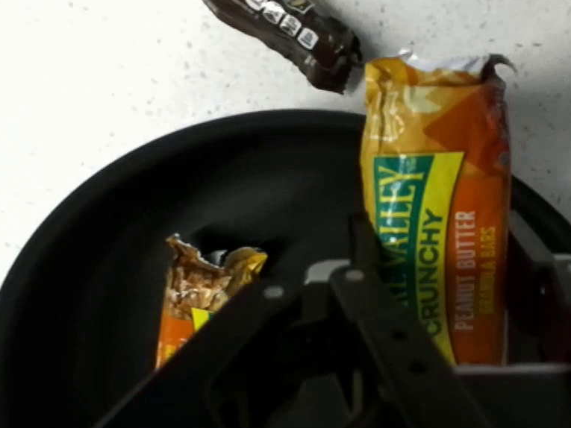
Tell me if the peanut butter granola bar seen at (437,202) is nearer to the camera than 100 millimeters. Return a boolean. False
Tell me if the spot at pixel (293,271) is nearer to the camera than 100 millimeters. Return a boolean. False
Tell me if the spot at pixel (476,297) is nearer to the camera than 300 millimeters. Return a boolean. True
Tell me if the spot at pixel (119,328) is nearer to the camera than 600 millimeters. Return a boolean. True
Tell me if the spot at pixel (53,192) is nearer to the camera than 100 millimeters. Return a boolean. False
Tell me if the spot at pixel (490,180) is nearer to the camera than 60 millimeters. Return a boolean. False
